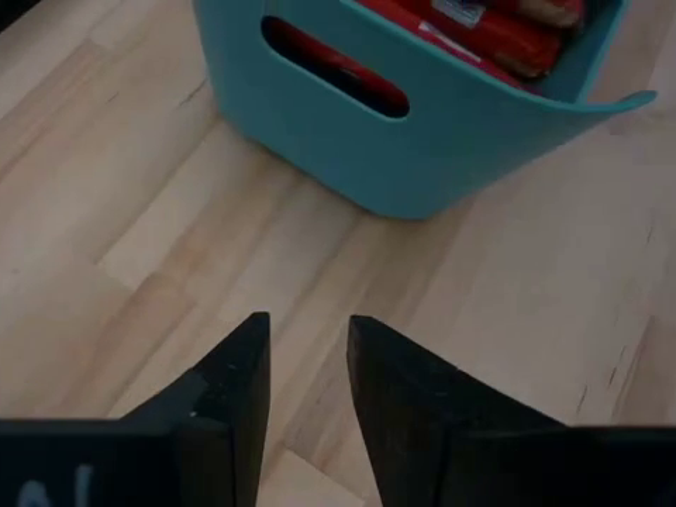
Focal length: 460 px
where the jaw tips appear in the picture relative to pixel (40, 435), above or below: above
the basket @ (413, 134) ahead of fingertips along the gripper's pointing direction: 8.1 centimetres
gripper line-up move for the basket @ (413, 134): 4.2 centimetres to the right, then 4.1 centimetres up
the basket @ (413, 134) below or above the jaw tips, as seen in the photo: above
